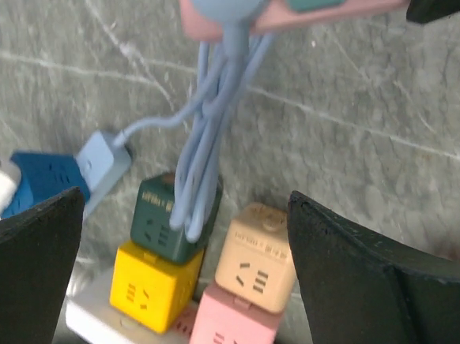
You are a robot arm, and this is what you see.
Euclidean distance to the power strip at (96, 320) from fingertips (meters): 0.201
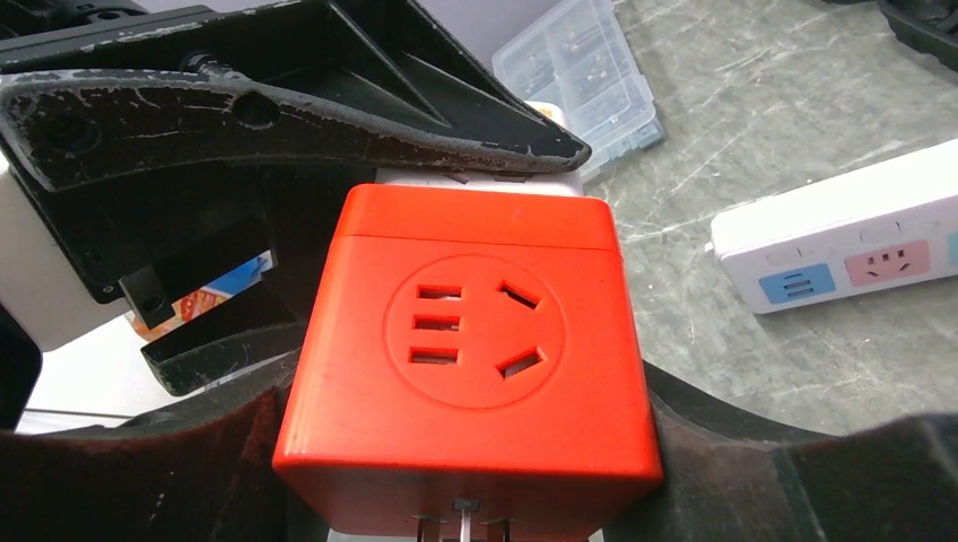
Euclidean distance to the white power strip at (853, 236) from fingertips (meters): 0.209
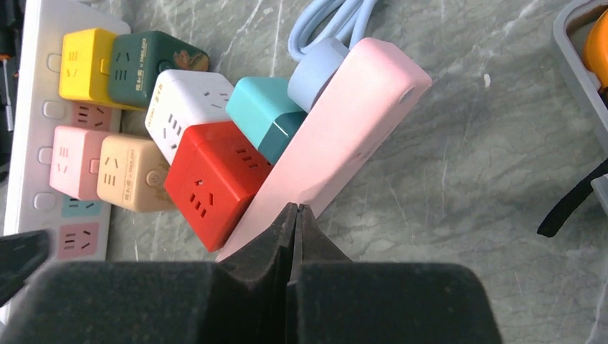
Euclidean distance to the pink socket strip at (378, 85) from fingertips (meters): 0.068
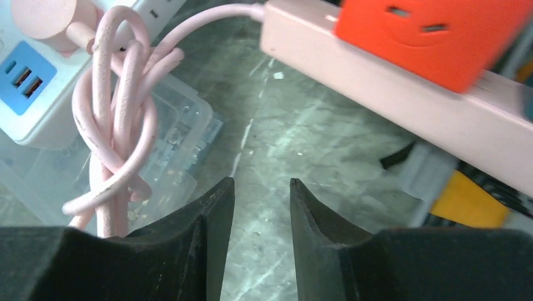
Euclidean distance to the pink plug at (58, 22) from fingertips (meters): 0.134
